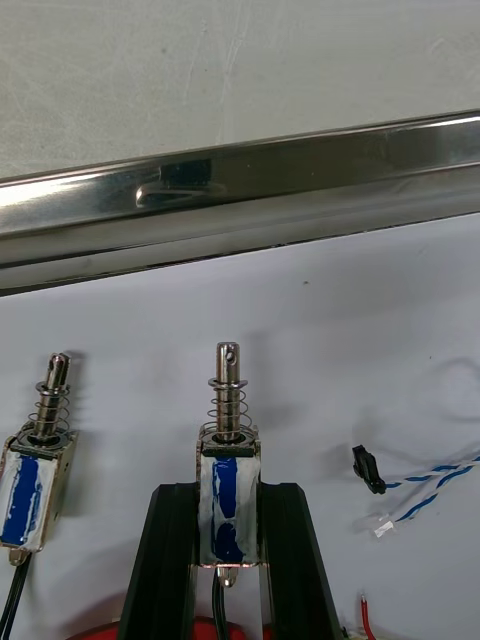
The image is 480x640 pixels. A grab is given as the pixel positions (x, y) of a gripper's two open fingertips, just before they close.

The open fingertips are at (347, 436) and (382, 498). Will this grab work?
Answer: No

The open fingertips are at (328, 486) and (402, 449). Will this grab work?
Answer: Yes

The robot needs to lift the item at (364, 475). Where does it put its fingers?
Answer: [[322, 481], [404, 447]]

